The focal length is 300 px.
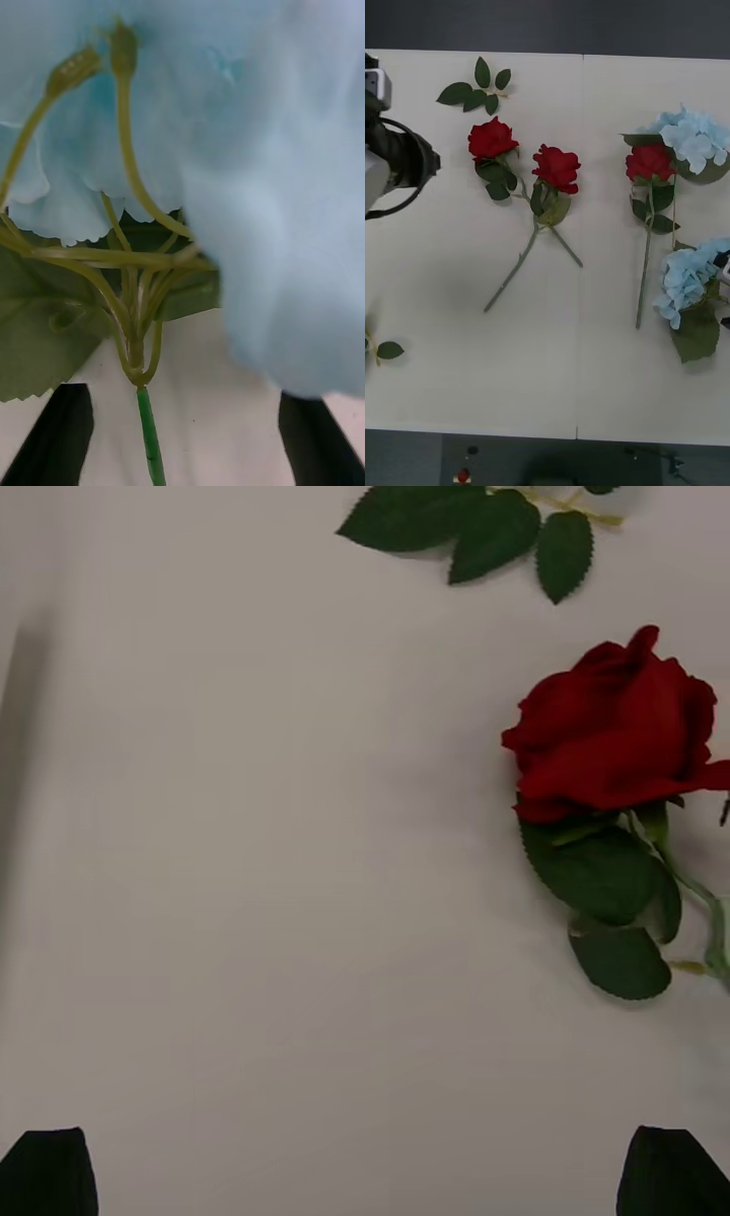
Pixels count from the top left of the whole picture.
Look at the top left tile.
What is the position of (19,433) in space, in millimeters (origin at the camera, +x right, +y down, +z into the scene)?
(-61, 73, 115)

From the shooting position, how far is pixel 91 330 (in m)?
0.118

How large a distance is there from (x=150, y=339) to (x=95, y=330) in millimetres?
22

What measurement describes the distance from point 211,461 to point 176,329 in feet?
0.178

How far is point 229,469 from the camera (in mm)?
115

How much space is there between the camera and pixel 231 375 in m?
0.114

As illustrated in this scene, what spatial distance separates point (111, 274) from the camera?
0.115m

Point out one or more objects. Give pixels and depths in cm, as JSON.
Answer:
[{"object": "stem", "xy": [149, 437], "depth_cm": 11.0}]

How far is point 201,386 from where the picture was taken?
0.114m

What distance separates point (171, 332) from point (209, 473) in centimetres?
5.8

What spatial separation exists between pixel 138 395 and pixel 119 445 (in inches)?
0.95

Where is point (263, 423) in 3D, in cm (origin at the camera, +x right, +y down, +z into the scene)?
(3.3, 7.0, 11.4)

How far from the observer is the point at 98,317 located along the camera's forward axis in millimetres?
117

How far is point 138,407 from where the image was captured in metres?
0.114

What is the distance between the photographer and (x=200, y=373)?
11.4 centimetres
